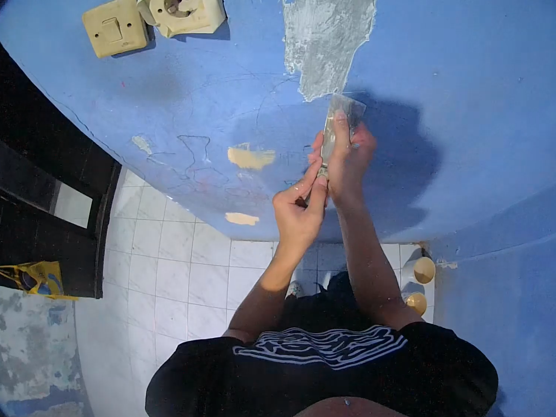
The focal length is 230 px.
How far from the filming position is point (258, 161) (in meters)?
0.512

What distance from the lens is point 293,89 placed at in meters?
0.291

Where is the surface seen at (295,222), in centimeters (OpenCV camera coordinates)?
(2.5, 1.9, 31.4)

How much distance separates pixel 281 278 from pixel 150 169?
463mm

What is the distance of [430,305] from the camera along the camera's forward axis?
4.547ft

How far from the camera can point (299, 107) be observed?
332 millimetres

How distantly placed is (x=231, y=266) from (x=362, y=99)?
1.484m

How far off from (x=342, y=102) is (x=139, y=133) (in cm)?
39.0

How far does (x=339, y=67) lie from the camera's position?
244mm

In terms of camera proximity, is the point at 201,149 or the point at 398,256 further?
the point at 398,256

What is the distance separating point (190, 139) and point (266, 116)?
171mm

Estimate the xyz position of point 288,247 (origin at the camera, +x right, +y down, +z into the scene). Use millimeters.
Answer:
(15, 58, 331)

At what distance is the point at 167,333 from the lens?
1394mm

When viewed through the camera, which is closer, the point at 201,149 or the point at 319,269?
the point at 201,149

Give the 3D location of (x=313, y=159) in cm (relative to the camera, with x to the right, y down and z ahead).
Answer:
(5.2, -7.1, 32.6)

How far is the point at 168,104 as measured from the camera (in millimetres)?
320

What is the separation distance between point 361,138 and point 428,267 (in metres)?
1.407

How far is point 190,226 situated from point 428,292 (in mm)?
1968

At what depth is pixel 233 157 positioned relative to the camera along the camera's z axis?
489 mm

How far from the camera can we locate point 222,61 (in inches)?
9.56
